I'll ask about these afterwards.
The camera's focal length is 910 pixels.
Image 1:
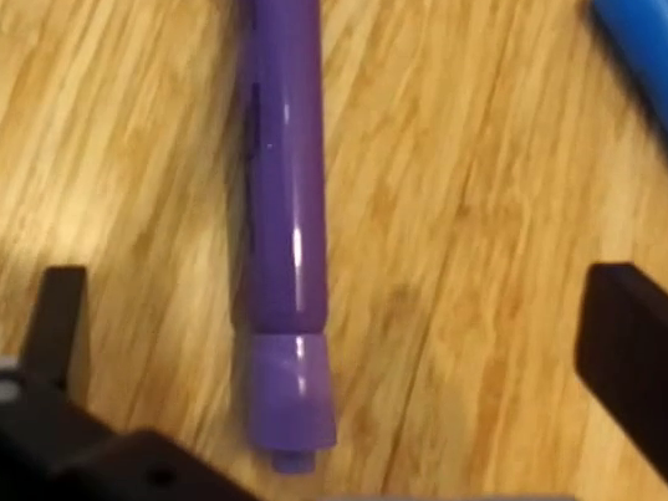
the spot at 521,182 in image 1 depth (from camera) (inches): 9
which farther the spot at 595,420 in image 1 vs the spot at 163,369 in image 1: spot at 595,420 in image 1
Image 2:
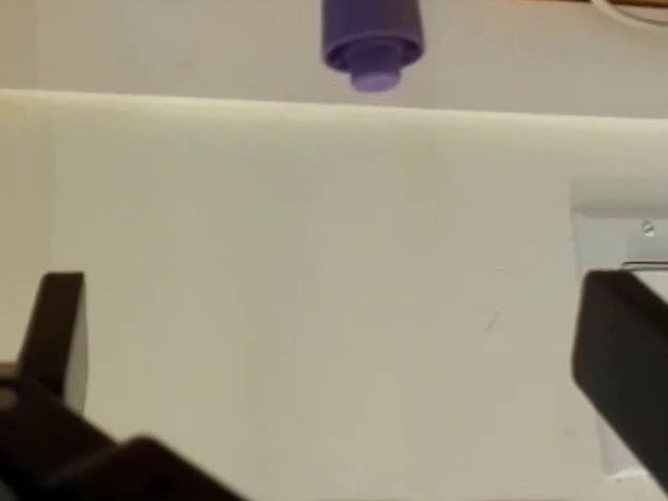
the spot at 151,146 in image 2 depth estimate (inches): 14
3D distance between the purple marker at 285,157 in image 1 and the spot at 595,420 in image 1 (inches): 4
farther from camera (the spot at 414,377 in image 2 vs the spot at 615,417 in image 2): spot at 414,377 in image 2
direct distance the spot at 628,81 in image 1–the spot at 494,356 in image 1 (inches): 3
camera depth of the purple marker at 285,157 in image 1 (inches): 7
